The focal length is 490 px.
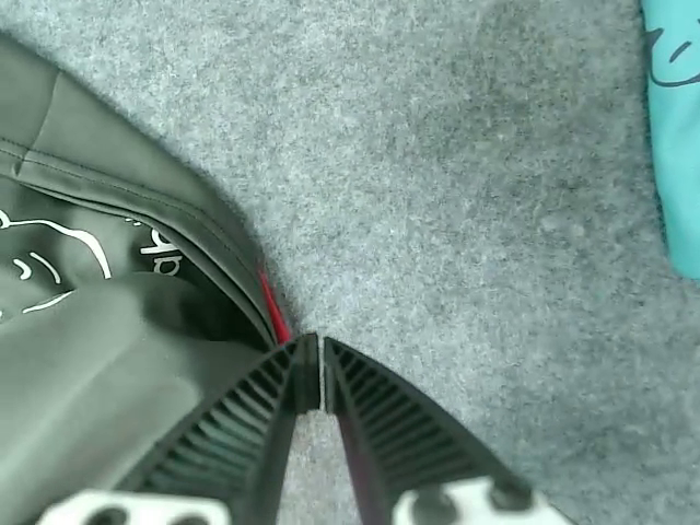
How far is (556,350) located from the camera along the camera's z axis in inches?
9.61

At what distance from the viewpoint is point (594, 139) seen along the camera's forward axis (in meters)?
0.23

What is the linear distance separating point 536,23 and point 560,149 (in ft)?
0.19

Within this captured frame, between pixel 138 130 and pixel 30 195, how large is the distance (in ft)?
0.20

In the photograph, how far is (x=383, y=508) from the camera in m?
0.08

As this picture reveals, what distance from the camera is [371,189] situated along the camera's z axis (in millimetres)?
248

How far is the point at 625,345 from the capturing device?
24.0cm

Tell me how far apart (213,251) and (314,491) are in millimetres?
141

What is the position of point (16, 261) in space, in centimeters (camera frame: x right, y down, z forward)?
(-13.7, -0.1, 20.6)

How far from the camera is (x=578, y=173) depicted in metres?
0.23

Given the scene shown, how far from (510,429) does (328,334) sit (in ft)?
0.34

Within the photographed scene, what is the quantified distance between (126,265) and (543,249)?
19.1 cm

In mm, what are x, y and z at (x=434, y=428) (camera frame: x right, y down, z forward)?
(16, 31, 94)

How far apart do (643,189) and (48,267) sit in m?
0.27

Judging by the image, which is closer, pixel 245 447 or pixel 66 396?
pixel 245 447

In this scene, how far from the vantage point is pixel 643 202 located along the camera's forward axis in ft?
0.76

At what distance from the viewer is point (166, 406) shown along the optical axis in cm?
19.0

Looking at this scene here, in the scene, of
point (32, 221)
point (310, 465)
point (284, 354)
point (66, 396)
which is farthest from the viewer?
point (310, 465)

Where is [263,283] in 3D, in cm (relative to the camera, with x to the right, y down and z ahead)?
(-4.3, 1.0, 25.0)

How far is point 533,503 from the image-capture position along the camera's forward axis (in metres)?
0.07

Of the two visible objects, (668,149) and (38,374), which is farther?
(668,149)

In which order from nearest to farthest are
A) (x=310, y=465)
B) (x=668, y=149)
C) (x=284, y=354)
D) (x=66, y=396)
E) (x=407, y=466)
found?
(x=407, y=466), (x=284, y=354), (x=66, y=396), (x=668, y=149), (x=310, y=465)
